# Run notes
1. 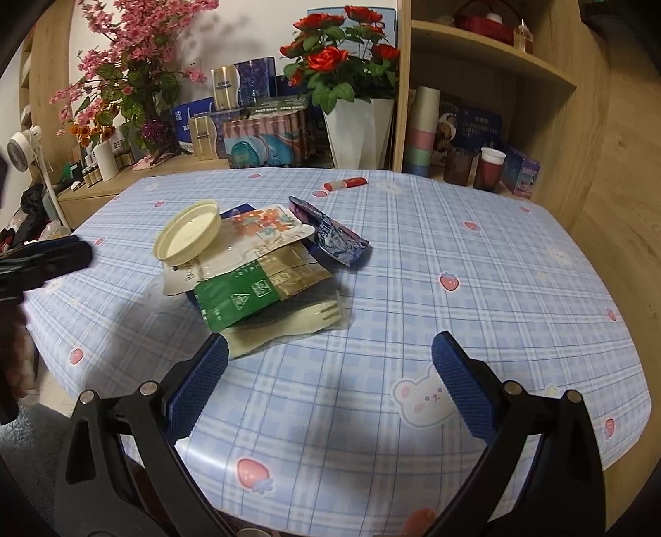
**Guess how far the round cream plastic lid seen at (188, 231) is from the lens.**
261 millimeters

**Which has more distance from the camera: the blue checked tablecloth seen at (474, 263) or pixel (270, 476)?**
the blue checked tablecloth seen at (474, 263)

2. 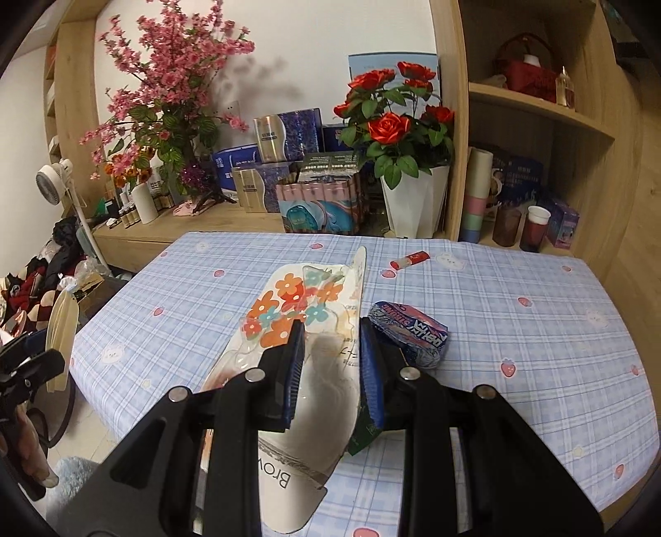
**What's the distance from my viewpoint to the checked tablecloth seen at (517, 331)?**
315 millimeters

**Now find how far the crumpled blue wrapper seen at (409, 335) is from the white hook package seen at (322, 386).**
221 millimeters

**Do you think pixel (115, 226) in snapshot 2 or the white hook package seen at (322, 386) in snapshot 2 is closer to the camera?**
the white hook package seen at (322, 386) in snapshot 2

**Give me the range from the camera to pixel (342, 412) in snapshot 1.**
171 millimeters

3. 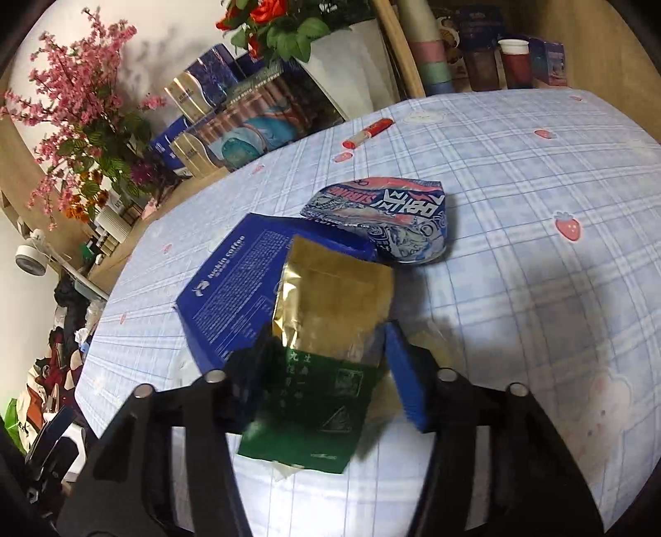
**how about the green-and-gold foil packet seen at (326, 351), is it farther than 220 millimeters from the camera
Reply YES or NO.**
NO

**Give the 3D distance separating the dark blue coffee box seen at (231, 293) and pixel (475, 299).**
166 millimeters

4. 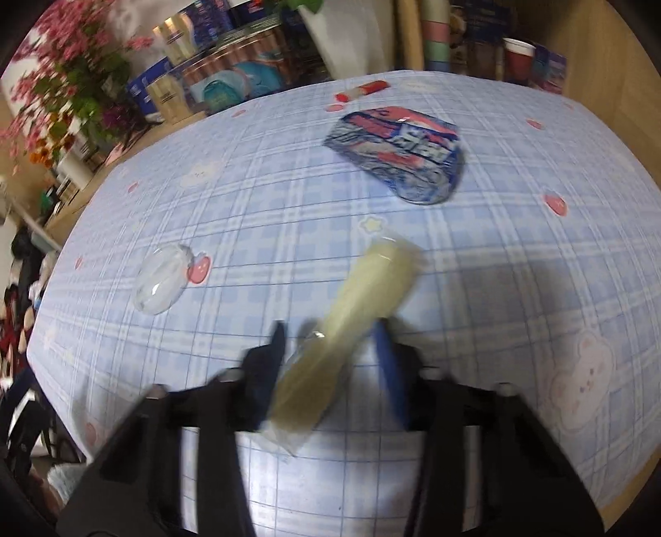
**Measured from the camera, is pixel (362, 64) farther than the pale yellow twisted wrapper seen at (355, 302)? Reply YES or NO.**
YES

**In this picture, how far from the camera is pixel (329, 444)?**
103 millimeters

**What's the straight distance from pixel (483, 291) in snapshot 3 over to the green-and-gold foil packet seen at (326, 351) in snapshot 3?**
107 millimeters

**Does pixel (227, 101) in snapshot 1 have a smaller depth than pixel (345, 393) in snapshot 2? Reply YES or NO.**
NO

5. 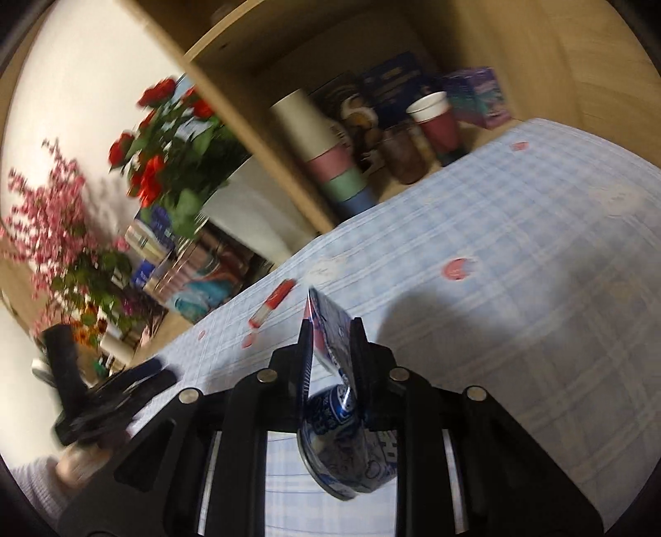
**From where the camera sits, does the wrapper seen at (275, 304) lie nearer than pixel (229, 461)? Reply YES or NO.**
NO

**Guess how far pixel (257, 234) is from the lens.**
418 millimeters

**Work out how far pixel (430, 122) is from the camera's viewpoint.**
323 millimeters

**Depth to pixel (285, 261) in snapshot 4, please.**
168 millimeters

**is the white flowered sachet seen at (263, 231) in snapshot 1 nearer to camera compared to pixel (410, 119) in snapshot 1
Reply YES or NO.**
YES

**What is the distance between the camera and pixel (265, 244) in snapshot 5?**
436 millimeters

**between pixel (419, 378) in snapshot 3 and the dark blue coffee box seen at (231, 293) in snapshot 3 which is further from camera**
the dark blue coffee box seen at (231, 293) in snapshot 3

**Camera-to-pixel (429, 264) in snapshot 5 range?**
226 millimeters

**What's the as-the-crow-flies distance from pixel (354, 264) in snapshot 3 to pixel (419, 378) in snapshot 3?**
61 millimeters

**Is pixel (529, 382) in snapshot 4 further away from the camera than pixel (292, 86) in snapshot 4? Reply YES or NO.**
NO

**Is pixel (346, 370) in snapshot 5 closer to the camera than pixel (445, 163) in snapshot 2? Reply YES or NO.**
YES

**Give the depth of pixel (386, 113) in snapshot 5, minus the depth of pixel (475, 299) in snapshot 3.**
355 millimeters

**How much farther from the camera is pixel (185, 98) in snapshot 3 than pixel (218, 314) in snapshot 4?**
367 millimeters

